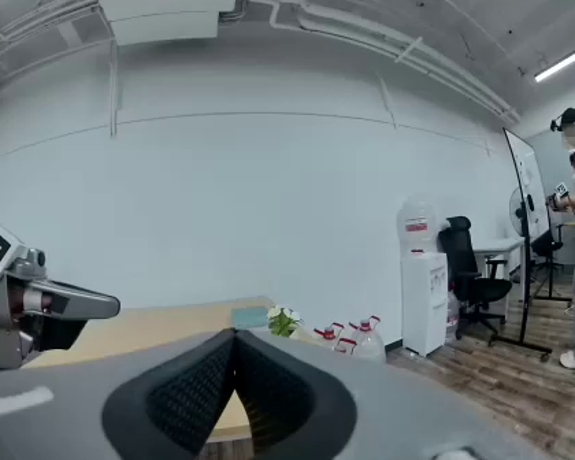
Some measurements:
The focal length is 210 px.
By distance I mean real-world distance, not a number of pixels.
As the crow flies, pixel x=375, y=81 to pixel x=301, y=107 is 1.07 metres.
The actual distance between pixel x=137, y=154 and pixel x=184, y=266 is close to 0.86 metres.
The distance separating pixel x=138, y=111 and pixel x=407, y=262 is roughly 2.44 metres.
The range from the camera to pixel x=301, y=264 is 1.45 metres.
Between pixel x=375, y=81 and pixel x=301, y=107, the greater distance from the camera belongs to pixel x=375, y=81.
Taking pixel x=137, y=154 as the reference, pixel x=407, y=262 is farther away by 0.58 metres.
Pixel x=138, y=111 sits 1.15 metres from the camera.
